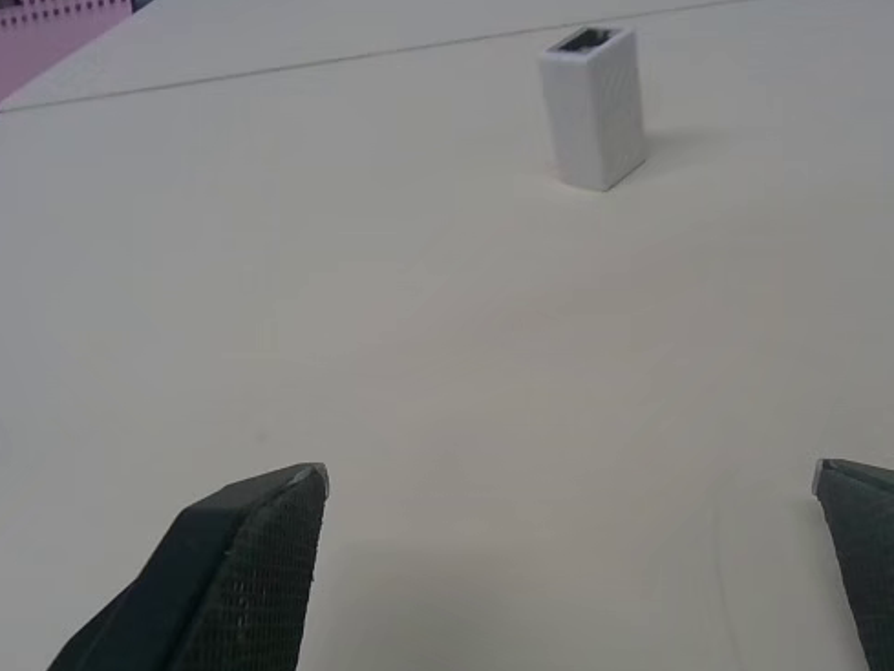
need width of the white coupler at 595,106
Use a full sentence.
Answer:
Width-wise, the white coupler at 595,106 comes in at 2.6 centimeters.
